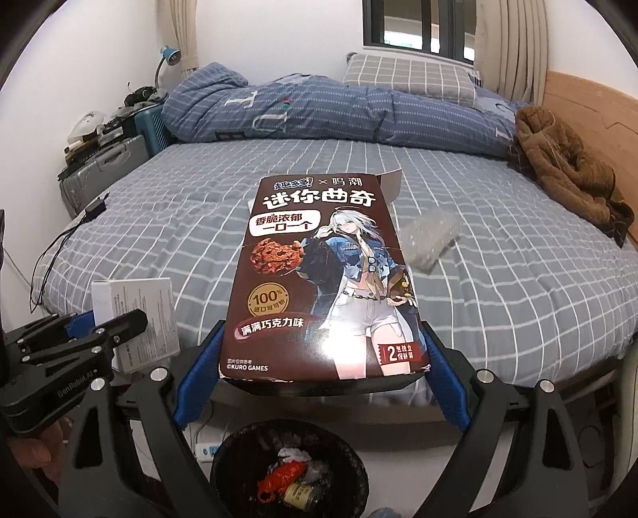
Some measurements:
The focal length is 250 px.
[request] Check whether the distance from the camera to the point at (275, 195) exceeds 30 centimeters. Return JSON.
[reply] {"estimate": false}
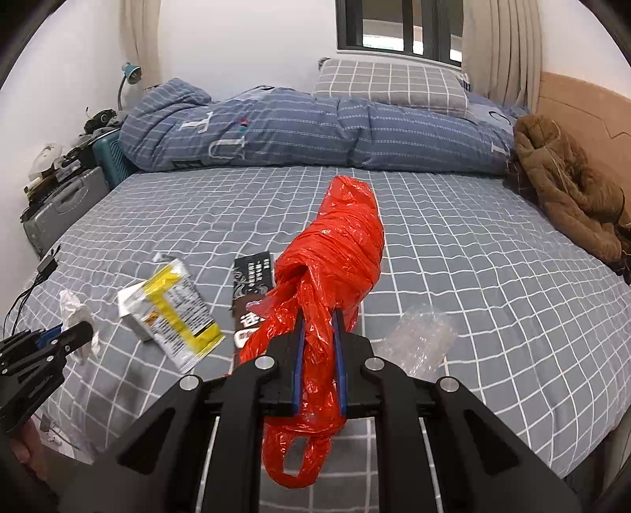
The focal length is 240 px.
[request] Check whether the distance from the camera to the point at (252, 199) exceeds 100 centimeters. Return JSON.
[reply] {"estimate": false}
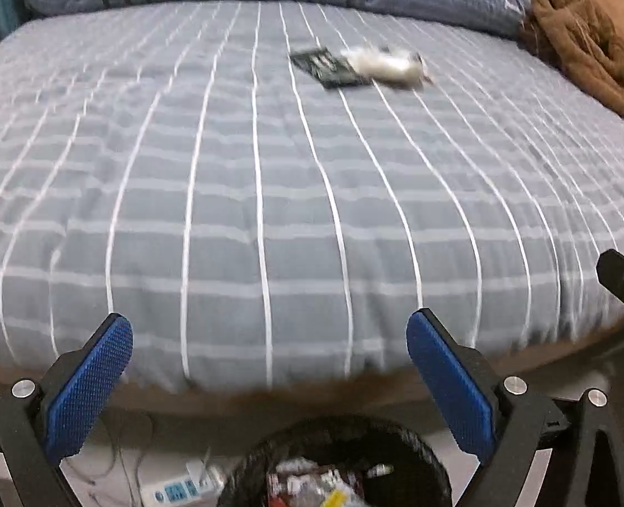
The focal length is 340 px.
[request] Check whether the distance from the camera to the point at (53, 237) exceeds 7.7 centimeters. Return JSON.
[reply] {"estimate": true}
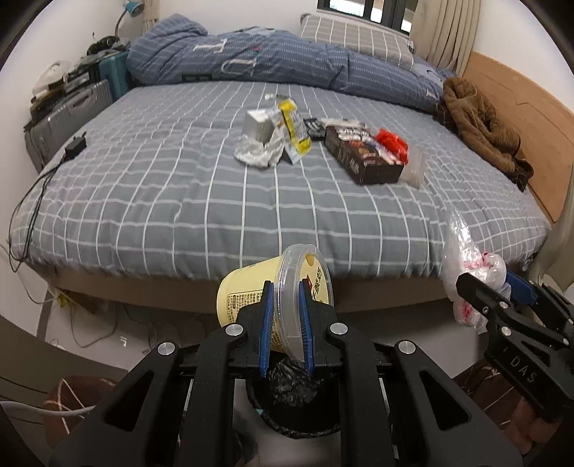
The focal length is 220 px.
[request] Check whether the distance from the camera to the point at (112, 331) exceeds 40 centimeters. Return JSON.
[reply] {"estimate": true}
